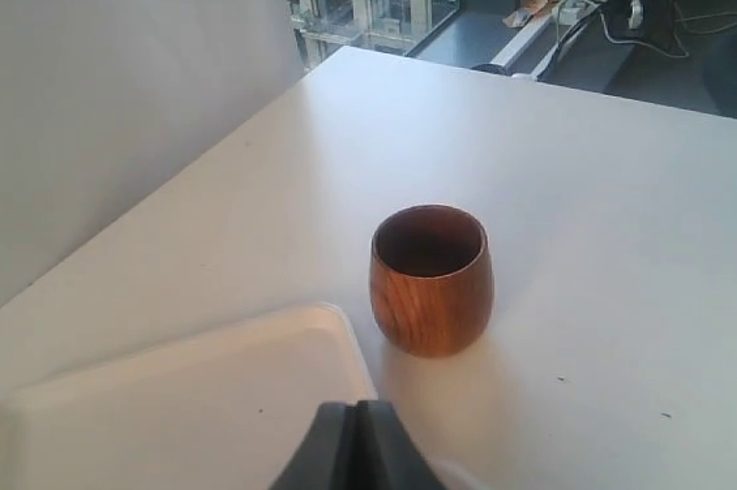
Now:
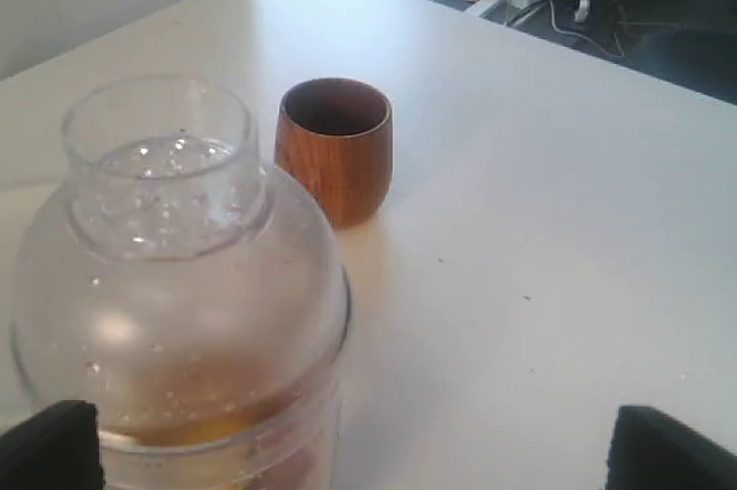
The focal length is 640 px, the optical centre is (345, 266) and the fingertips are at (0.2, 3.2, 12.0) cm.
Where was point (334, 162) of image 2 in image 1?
[435, 301]
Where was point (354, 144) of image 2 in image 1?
[454, 280]
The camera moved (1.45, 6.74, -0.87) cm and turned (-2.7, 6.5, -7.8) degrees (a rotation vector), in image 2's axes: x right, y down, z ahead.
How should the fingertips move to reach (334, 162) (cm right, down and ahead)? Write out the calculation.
Same point in image 1: (435, 301)
Lens distortion: small
Corrected for the turn = (435, 301) rotated by (2.7, -6.5, 7.8) degrees = (358, 278)
Shift in y = 278 - 162 = 116 px
Pixels from centre = 278 - 266 = 12 px
Depth = (focal length * move down - pixels from centre * move ahead) / shift = (640 * 6.74 - 12 * (-0.87)) / 116 = (4313.6 - (-10.44)) / 116 = 4324.04 / 116 = 37.3 cm
Right of the camera = (x - centre x) * depth / focal length = (334 - 345) * 37.3 / 640 = -0.6 cm
Down from the camera = (y - centre y) * depth / focal length = (162 - 266) * 37.3 / 640 = -6.1 cm
Offset = (right, down, depth) - fingertips = (-0.6, -6.1, 37.3) - (0.2, 3.2, 12.0) = (-0.8, -9.3, 25.3) cm
Between the fingers? no
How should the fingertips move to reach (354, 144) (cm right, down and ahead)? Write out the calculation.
Same point in image 1: (454, 280)
Lens distortion: small
Corrected for the turn = (454, 280) rotated by (2.7, -6.5, 7.8) degrees = (380, 259)
Shift in y = 259 - 144 = 115 px
Pixels from centre = 259 - 266 = -7 px
Depth = (focal length * move down - pixels from centre * move ahead) / shift = (640 * 6.74 - (-7) * (-0.87)) / 115 = (4313.6 - 6.09) / 115 = 4307.51 / 115 = 37.5 cm
Right of the camera = (x - centre x) * depth / focal length = (354 - 345) * 37.5 / 640 = 0.5 cm
Down from the camera = (y - centre y) * depth / focal length = (144 - 266) * 37.5 / 640 = -7.1 cm
Offset = (right, down, depth) - fingertips = (0.5, -7.1, 37.5) - (0.2, 3.2, 12.0) = (0.3, -10.3, 25.5) cm
Between the fingers? no
